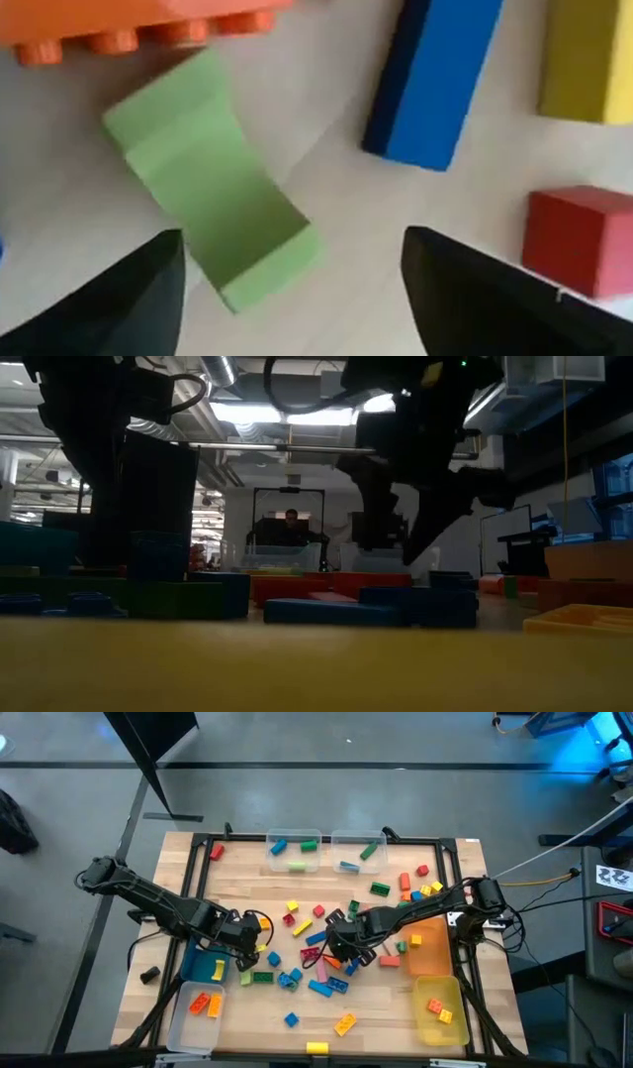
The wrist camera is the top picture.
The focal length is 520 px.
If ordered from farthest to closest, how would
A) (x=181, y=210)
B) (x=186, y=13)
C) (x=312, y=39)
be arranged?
1. (x=312, y=39)
2. (x=181, y=210)
3. (x=186, y=13)

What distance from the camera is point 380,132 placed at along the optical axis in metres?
0.16

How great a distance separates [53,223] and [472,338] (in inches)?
4.20

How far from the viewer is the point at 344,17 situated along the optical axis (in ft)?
0.51

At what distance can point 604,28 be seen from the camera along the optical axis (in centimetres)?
17.0

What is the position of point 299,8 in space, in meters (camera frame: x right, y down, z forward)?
(-0.005, -0.048, 0.148)

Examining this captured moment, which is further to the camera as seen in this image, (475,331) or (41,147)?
(41,147)

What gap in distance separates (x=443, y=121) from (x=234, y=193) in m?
0.07

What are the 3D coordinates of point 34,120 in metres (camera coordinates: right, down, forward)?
(-0.072, -0.015, 0.124)

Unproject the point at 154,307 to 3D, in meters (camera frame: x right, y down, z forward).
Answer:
(-0.026, 0.021, 0.080)

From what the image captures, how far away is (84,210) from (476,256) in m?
0.10

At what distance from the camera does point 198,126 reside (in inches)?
4.87

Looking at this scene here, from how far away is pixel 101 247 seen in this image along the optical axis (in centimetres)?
13.8

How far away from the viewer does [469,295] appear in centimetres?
8.3

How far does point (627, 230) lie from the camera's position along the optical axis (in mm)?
180

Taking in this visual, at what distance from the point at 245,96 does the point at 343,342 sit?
0.09 m

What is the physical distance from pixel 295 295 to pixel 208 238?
5.1 cm

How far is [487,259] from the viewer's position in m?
0.09

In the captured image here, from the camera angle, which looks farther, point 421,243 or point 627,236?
point 627,236

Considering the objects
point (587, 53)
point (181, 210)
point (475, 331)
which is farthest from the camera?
point (587, 53)

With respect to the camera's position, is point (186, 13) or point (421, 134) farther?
point (421, 134)

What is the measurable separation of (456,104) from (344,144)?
35 millimetres

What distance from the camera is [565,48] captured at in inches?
7.19
